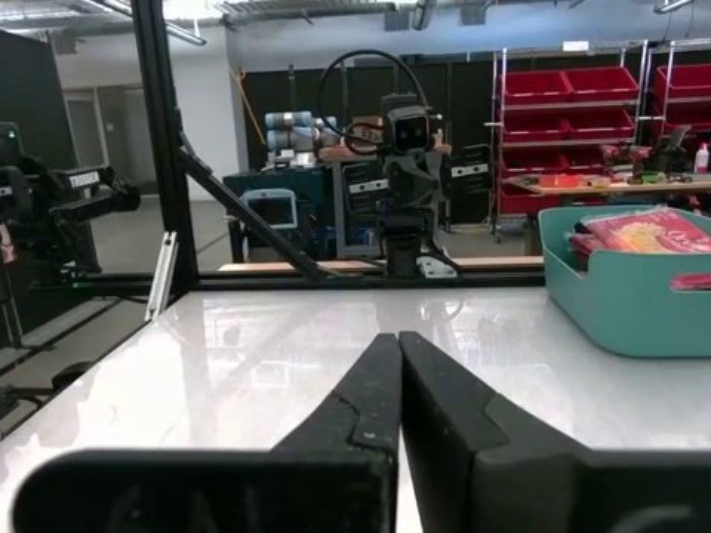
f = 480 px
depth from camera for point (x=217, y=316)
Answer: 67.0 cm
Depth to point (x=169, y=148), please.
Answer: 71.2 cm
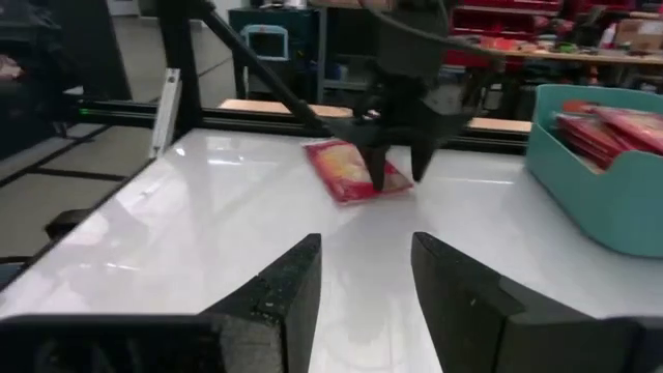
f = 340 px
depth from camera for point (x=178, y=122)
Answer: 56.5 cm
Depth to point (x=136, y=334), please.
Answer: 3.5 cm
